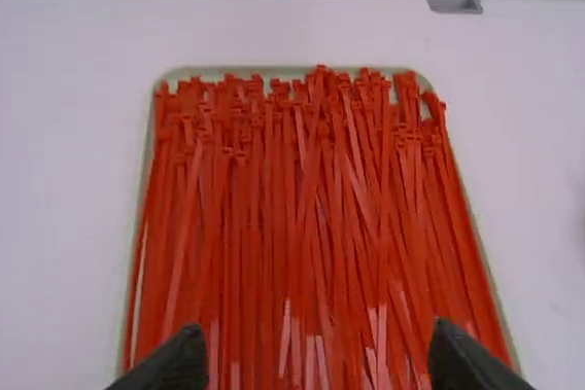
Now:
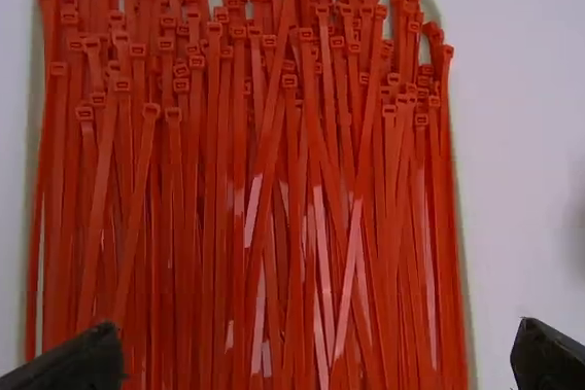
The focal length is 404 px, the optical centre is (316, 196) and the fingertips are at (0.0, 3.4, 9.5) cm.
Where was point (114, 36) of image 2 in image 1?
[201, 110]
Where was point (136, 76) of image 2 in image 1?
[216, 132]
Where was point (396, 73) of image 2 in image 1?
[403, 123]
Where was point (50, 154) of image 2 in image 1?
[155, 187]
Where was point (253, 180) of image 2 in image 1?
[301, 198]
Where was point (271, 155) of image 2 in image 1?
[313, 180]
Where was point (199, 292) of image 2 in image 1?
[260, 280]
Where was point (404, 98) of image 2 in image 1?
[411, 136]
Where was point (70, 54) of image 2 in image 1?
[172, 125]
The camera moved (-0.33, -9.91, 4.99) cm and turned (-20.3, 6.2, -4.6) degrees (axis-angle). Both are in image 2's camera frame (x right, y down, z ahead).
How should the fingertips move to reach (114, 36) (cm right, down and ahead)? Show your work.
In image 1: (201, 110)
Lens distortion: small
With the camera's turn undone = (201, 110) rotated by (20.3, -6.2, 4.6) degrees = (143, -81)
Parallax in y = -81 − 36 = -117 px
Pixels from centre = -81 − 196 = -277 px
Depth = (focal length × move down − pixels from centre × move ahead) / parallax = (404 × (-9.91) − (-277) × 4.99) / (-117) = (-4003.64 − (-1382.23)) / (-117) = -2621.41 / (-117) = 22.4 cm
Right of the camera ≈ -11.4 cm
Down from the camera ≈ -9.0 cm
Offset = (right, down, depth) − fingertips = (-11.4, -9.0, 22.4) − (0.0, 3.4, 9.5) = (-11.4, -12.4, 12.9) cm
Between the fingers? no
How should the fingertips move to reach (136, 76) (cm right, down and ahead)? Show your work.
In image 1: (216, 132)
Lens distortion: small
With the camera's turn undone = (216, 132) rotated by (20.3, -6.2, 4.6) degrees = (163, -48)
Parallax in y = -48 − 76 = -124 px
Pixels from centre = -48 − 196 = -244 px
Depth = (focal length × move down − pixels from centre × move ahead) / parallax = (404 × (-9.91) − (-244) × 4.99) / (-124) = (-4003.64 − (-1217.56)) / (-124) = -2786.08 / (-124) = 22.5 cm
Right of the camera = (x − centre x) × depth / focal length = (136 − 316) × 22.5 / 404 = -10.0 cm
Down from the camera = (y − centre y) × depth / focal length = (76 − 196) × 22.5 / 404 = -6.7 cm
Offset = (right, down, depth) − fingertips = (-10.0, -6.7, 22.5) − (0.0, 3.4, 9.5) = (-10.0, -10.1, 13.0) cm
Between the fingers? no
